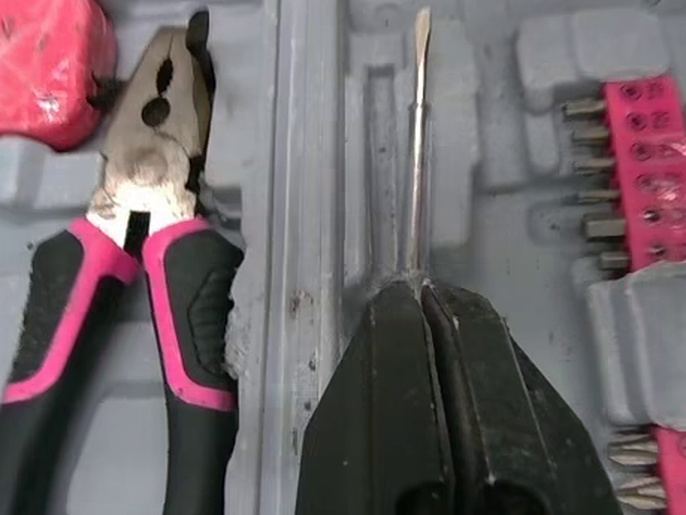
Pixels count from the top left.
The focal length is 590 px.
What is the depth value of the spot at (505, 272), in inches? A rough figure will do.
5 in from the camera.
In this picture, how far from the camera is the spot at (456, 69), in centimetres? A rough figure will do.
I'd say 14 cm.
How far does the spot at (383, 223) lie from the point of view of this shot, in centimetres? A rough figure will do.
The depth is 13 cm.
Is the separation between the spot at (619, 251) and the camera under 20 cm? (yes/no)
Yes
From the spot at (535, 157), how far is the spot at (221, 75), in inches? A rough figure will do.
About 3 in apart.
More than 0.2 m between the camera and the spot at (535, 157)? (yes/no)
No
